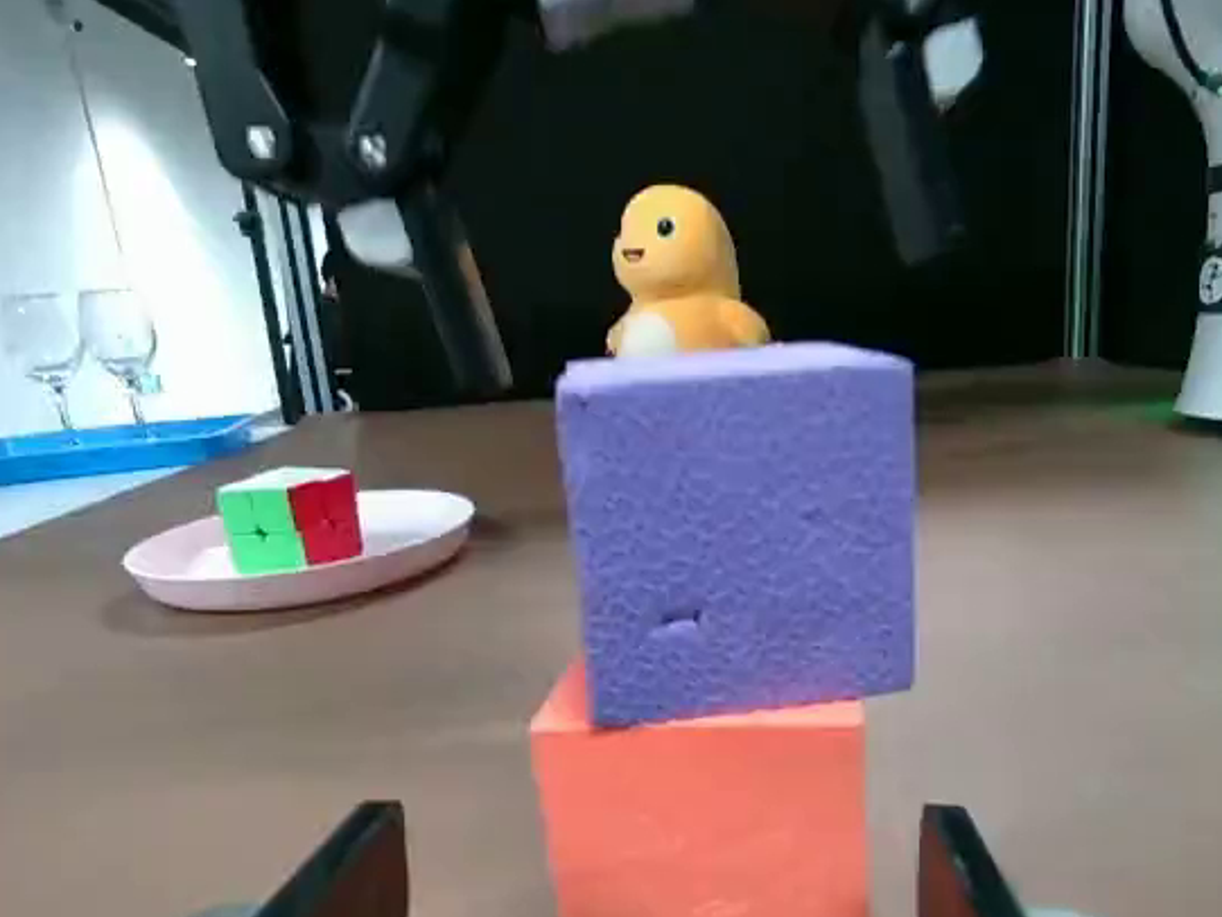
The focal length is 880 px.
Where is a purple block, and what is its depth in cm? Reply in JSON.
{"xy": [744, 479], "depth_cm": 14.5}
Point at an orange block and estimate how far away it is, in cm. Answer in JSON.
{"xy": [703, 836], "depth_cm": 16.4}
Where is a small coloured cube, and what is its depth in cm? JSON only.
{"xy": [292, 518], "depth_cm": 45.2}
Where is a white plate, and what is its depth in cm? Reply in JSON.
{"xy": [423, 543], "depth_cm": 46.1}
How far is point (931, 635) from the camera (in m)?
0.35
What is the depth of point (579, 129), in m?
1.22
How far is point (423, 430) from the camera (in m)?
1.05
